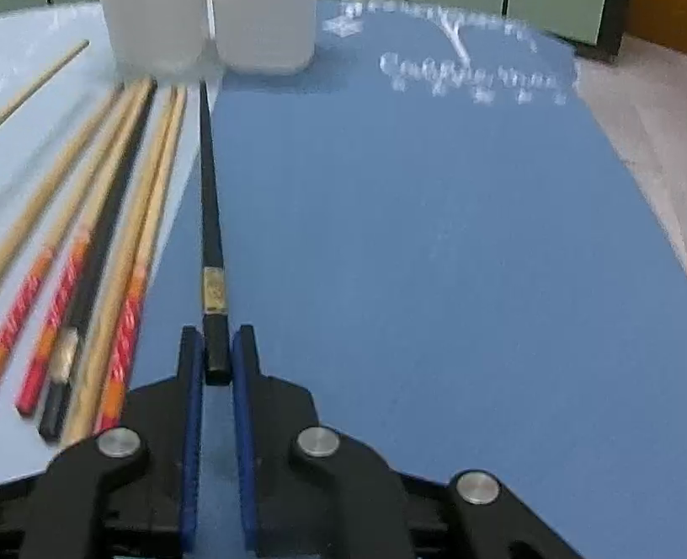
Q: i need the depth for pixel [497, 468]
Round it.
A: roughly 15 centimetres
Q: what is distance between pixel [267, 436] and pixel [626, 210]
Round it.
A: roughly 24 centimetres
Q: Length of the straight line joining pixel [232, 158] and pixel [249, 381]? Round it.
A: roughly 17 centimetres
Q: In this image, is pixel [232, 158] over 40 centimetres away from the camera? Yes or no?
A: no
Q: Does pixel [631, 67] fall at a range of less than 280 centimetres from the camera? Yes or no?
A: yes
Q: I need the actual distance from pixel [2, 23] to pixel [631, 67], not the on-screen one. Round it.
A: roughly 205 centimetres
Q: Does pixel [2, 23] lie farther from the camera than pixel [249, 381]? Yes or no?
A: yes
